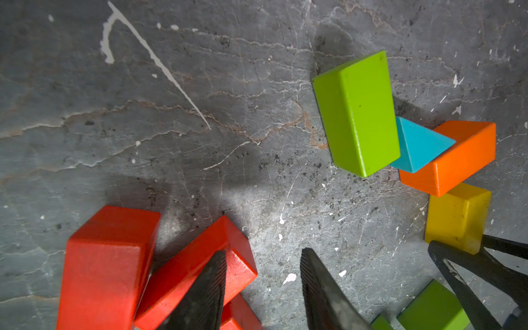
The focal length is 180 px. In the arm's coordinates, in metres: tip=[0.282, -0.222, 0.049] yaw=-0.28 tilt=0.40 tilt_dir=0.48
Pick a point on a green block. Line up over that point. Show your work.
Green block: at (352, 91)
Going straight down, the gripper lands at: (248, 225)
Gap right in the image ≈ 0.050 m
Gap up in the image ≈ 0.081 m
Image right, in the arm's axes = (cos(yaw), sin(yaw)) = (cos(-0.28), sin(-0.28)) = (0.961, -0.276)
Image up, in the arm's axes = (-sin(yaw), cos(yaw)) = (0.276, 0.961)
Move = gap right × image right + gap up × image up = 0.050 × (0.961, -0.276) + 0.081 × (0.276, 0.961) = (0.070, 0.064) m
Goal = tip + move = (0.282, -0.222) + (0.070, 0.064) = (0.352, -0.158) m
Length of the move = √(0.070² + 0.064²) = 0.095 m
Already lined up (within 0.02 m)? 0.095 ≥ 0.02, so no
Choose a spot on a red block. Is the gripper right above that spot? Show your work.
Red block: at (110, 246)
Going straight down, the gripper lands at: (248, 225)
Gap right in the image ≈ -0.066 m
Gap up in the image ≈ 0.017 m (as if seen from straight overhead; perspective puts the point's pixel below the landing spot)
Image right, in the arm's axes = (cos(yaw), sin(yaw)) = (cos(-0.28), sin(-0.28)) = (0.961, -0.276)
Image up, in the arm's axes = (-sin(yaw), cos(yaw)) = (0.276, 0.961)
Move = gap right × image right + gap up × image up = -0.066 × (0.961, -0.276) + 0.017 × (0.276, 0.961) = (-0.059, 0.035) m
Goal = tip + move = (0.282, -0.222) + (-0.059, 0.035) = (0.223, -0.187) m
Length of the move = √((-0.059)² + 0.035²) = 0.069 m
Lined up (within 0.02 m)? 0.069 ≥ 0.02, so no
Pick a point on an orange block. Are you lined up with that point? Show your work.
Orange block: at (472, 153)
Going straight down, the gripper lands at: (248, 225)
Gap right in the image ≈ 0.158 m
Gap up in the image ≈ 0.045 m
Image right, in the arm's axes = (cos(yaw), sin(yaw)) = (cos(-0.28), sin(-0.28)) = (0.961, -0.276)
Image up, in the arm's axes = (-sin(yaw), cos(yaw)) = (0.276, 0.961)
Move = gap right × image right + gap up × image up = 0.158 × (0.961, -0.276) + 0.045 × (0.276, 0.961) = (0.164, 0.000) m
Goal = tip + move = (0.282, -0.222) + (0.164, 0.000) = (0.446, -0.222) m
Length of the move = √(0.164² + 0.000²) = 0.164 m
Lined up (within 0.02 m)? 0.164 ≥ 0.02, so no
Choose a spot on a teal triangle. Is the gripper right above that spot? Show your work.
Teal triangle: at (422, 143)
Going straight down, the gripper lands at: (248, 225)
Gap right in the image ≈ 0.107 m
Gap up in the image ≈ 0.054 m
Image right, in the arm's axes = (cos(yaw), sin(yaw)) = (cos(-0.28), sin(-0.28)) = (0.961, -0.276)
Image up, in the arm's axes = (-sin(yaw), cos(yaw)) = (0.276, 0.961)
Move = gap right × image right + gap up × image up = 0.107 × (0.961, -0.276) + 0.054 × (0.276, 0.961) = (0.118, 0.022) m
Goal = tip + move = (0.282, -0.222) + (0.118, 0.022) = (0.400, -0.200) m
Length of the move = √(0.118² + 0.022²) = 0.120 m
Lined up (within 0.02 m)? 0.120 ≥ 0.02, so no
